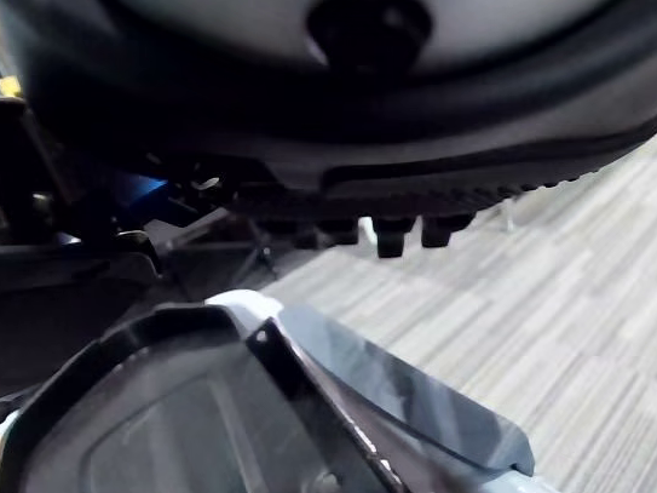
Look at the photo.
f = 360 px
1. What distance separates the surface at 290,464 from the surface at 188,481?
0.043 m
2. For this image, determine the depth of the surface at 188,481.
0.142 m
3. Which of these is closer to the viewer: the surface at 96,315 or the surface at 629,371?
the surface at 96,315
